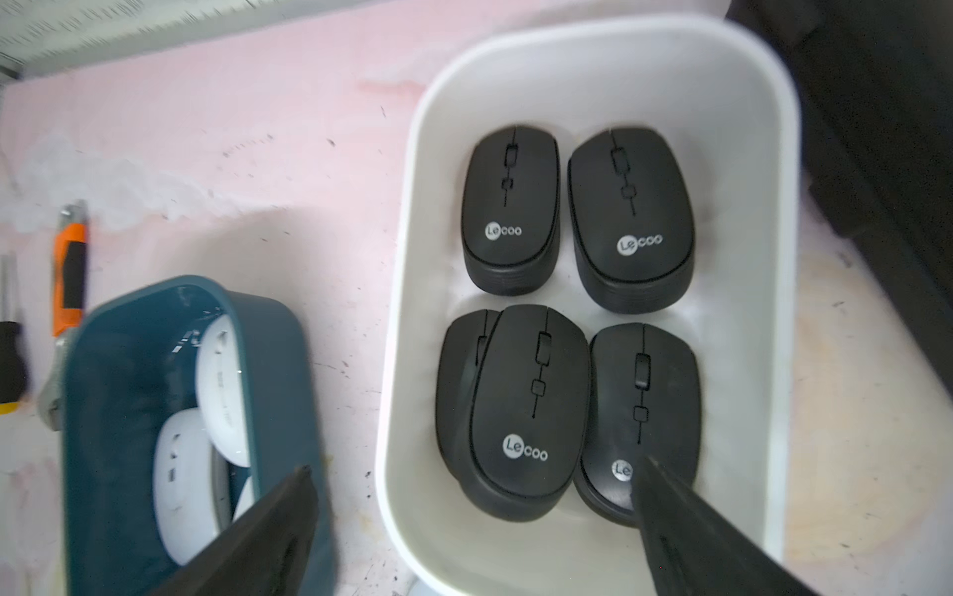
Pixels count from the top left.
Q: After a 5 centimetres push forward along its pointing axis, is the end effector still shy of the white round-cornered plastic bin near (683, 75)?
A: Yes.
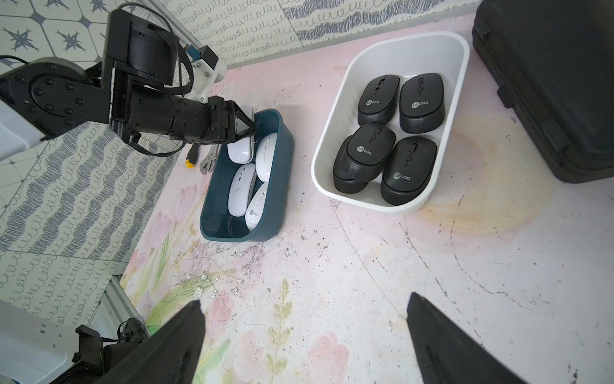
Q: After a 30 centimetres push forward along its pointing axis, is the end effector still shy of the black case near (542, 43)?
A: No.
